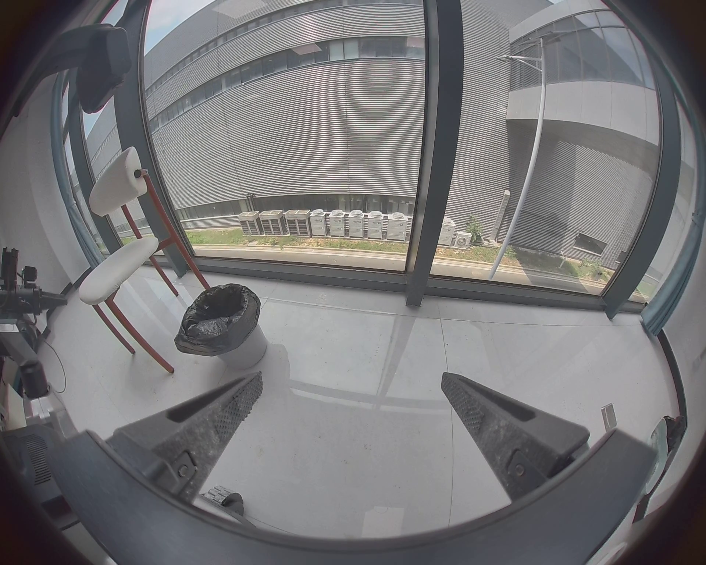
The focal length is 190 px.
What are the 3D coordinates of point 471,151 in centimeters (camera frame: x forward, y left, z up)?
(52.8, -42.6, 47.1)

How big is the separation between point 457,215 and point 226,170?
1.047 meters

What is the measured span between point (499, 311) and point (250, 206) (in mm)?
1301

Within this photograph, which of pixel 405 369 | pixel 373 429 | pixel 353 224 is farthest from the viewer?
pixel 353 224

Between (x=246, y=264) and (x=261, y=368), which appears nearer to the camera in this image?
(x=261, y=368)

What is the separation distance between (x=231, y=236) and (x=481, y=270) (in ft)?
4.436

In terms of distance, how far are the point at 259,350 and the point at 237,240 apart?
0.686m

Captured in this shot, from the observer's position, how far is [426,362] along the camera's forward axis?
2.011 ft

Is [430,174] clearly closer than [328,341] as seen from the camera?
Yes

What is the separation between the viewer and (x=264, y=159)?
662 mm

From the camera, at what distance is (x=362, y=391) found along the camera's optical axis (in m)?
0.553

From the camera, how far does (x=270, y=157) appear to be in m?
0.656

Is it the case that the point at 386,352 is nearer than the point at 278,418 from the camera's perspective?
No

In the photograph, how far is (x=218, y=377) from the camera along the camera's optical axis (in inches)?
22.38

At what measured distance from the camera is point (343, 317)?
0.781 meters

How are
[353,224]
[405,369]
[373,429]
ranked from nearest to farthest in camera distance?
[373,429]
[405,369]
[353,224]

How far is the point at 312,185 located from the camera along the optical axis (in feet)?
2.367

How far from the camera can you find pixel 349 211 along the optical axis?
0.775 metres

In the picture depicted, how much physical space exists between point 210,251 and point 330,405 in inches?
46.83

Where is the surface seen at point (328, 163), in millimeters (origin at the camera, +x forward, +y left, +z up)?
(653, 90, 454)

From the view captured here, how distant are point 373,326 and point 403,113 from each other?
2.563 ft

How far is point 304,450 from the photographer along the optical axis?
418 mm

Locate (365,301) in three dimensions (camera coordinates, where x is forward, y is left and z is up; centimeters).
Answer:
(84.5, -5.7, -8.0)
